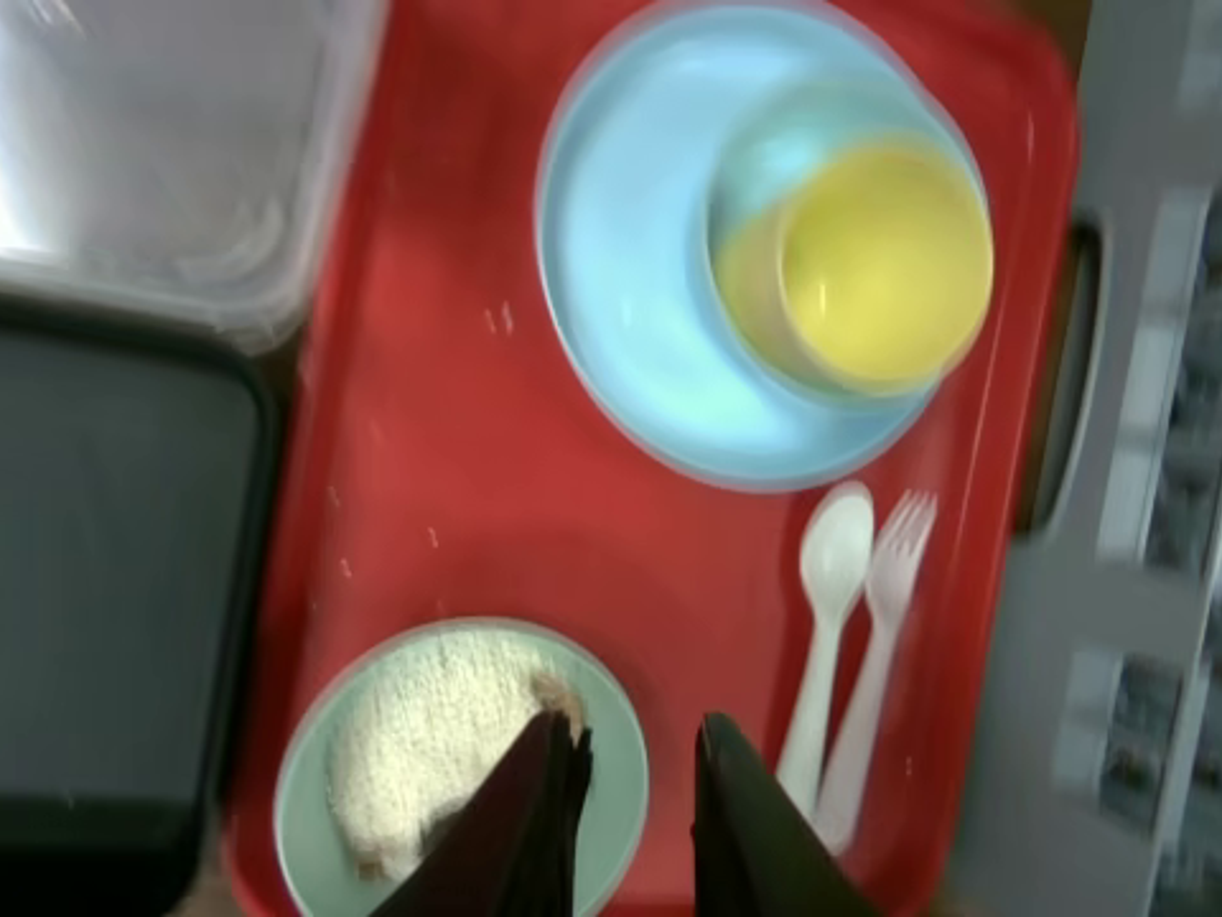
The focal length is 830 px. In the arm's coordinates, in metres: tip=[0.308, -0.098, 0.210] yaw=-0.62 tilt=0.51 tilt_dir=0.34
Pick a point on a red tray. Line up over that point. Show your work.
Red tray: at (477, 505)
Where the gripper would land: (455, 524)
Error right in the image: about 0.008 m
Error up in the image: about 0.007 m
Image right, in the arm's axes = (cos(yaw), sin(yaw)) = (cos(-0.62), sin(-0.62)) = (0.814, -0.581)
Image up, in the arm's axes = (-sin(yaw), cos(yaw)) = (0.581, 0.814)
Move = error right * image right + error up * image up = 0.008 * (0.814, -0.581) + 0.007 * (0.581, 0.814) = (0.011, 0.001) m
Target = tip + move = (0.308, -0.098) + (0.011, 0.001) = (0.319, -0.097) m
Distance to move = sqrt(0.011^2 + 0.001^2) = 0.011 m
Lined up already (within 0.02 m)? 0.011 < 0.02, so yes
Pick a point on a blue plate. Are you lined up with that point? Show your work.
Blue plate: at (693, 67)
Where the gripper would land: (455, 524)
Error right in the image: about 0.089 m
Error up in the image: about 0.175 m
Image right, in the arm's axes = (cos(yaw), sin(yaw)) = (cos(-0.62), sin(-0.62)) = (0.814, -0.581)
Image up, in the arm's axes = (-sin(yaw), cos(yaw)) = (0.581, 0.814)
Move = error right * image right + error up * image up = 0.089 * (0.814, -0.581) + 0.175 * (0.581, 0.814) = (0.174, 0.091) m
Target = tip + move = (0.308, -0.098) + (0.174, 0.091) = (0.482, -0.007) m
Distance to move = sqrt(0.174^2 + 0.091^2) = 0.196 m
Lined up (within 0.02 m)? 0.196 >= 0.02, so no
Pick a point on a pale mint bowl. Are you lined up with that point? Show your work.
Pale mint bowl: at (607, 813)
Where the gripper would land: (455, 524)
Error right in the image: about 0.051 m
Error up in the image: about -0.105 m
Image right, in the arm's axes = (cos(yaw), sin(yaw)) = (cos(-0.62), sin(-0.62)) = (0.814, -0.581)
Image up, in the arm's axes = (-sin(yaw), cos(yaw)) = (0.581, 0.814)
Move = error right * image right + error up * image up = 0.051 * (0.814, -0.581) + (-0.105) * (0.581, 0.814) = (-0.019, -0.115) m
Target = tip + move = (0.308, -0.098) + (-0.019, -0.115) = (0.289, -0.213) m
Distance to move = sqrt((-0.019)^2 + (-0.115)^2) = 0.117 m
Lined up (within 0.02 m)? 0.117 >= 0.02, so no
